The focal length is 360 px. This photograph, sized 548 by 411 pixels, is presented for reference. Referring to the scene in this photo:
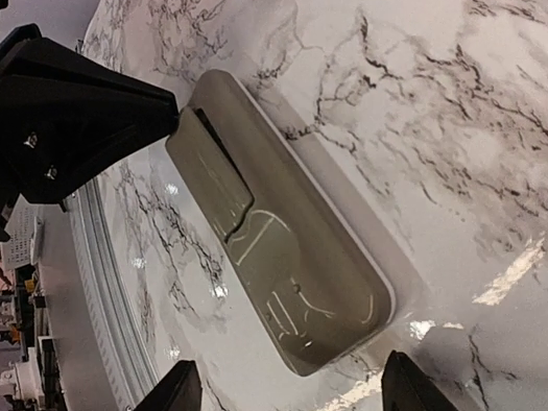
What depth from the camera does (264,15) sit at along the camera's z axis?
158 millimetres

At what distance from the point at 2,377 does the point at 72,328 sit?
602 millimetres

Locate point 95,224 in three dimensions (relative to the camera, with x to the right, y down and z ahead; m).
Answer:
(-0.187, 0.021, 0.346)

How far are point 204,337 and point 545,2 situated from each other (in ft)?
0.68

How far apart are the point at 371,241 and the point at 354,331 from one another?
0.101 feet

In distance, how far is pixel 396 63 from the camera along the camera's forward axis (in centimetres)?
10.7

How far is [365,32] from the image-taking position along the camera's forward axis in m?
0.12

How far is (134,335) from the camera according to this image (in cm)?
26.0

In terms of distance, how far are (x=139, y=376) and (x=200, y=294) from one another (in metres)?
0.13

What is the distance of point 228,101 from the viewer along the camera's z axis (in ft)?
0.45

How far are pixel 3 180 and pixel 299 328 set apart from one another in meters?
0.14

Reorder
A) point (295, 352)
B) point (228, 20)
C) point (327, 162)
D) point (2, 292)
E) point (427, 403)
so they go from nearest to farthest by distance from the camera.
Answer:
point (427, 403), point (295, 352), point (327, 162), point (228, 20), point (2, 292)

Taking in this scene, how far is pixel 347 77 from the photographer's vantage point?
0.12m

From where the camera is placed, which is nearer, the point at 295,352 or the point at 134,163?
the point at 295,352

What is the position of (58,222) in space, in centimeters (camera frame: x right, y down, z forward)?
(-35.2, 3.0, 51.7)

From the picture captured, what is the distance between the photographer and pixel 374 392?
108 mm

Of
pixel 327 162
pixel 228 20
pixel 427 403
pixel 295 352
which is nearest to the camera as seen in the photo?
pixel 427 403

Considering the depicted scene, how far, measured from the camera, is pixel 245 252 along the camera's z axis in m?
0.12

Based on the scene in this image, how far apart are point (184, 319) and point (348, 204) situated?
0.13 m

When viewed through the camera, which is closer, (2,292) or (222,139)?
(222,139)

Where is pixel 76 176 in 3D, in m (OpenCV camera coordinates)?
(-0.091, -0.013, 0.148)

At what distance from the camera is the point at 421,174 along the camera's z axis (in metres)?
0.10

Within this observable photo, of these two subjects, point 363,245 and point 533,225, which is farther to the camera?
point 363,245
